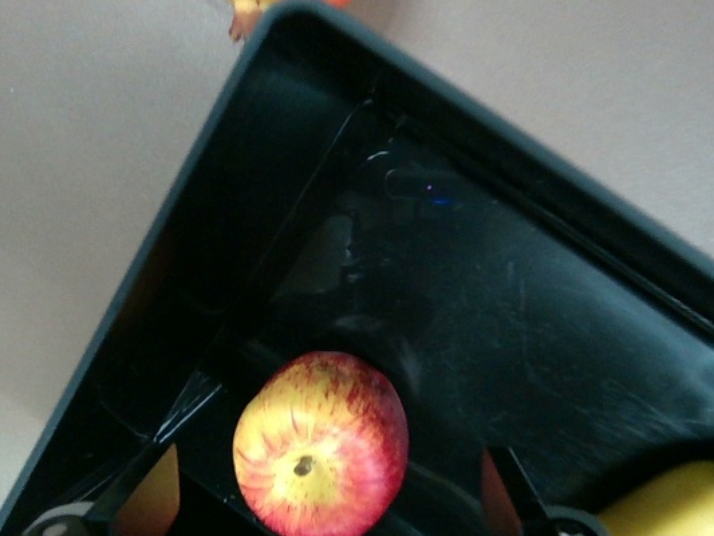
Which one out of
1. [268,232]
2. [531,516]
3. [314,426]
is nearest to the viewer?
[531,516]

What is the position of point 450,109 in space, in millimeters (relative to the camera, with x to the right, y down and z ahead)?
(25, -43, 141)

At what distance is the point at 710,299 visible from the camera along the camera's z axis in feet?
0.520

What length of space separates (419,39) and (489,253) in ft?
0.323

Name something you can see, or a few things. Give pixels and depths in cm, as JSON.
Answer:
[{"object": "red-and-yellow apple", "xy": [320, 449], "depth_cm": 19.0}]

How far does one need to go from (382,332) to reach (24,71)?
22.5cm

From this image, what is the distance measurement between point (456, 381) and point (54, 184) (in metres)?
0.231

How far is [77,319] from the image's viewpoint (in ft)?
0.936

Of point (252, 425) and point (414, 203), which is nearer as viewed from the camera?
point (252, 425)

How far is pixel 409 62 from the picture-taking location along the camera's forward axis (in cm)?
13.2

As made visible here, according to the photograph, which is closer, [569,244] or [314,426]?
[314,426]

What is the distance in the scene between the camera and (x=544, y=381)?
23.8 centimetres

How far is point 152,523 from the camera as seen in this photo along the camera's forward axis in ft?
0.434

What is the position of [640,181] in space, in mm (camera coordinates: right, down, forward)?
(119, -36, 216)

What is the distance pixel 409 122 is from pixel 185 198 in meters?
0.113

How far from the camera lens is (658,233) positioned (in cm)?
12.6

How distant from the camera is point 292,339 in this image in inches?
10.24

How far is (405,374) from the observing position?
0.824ft
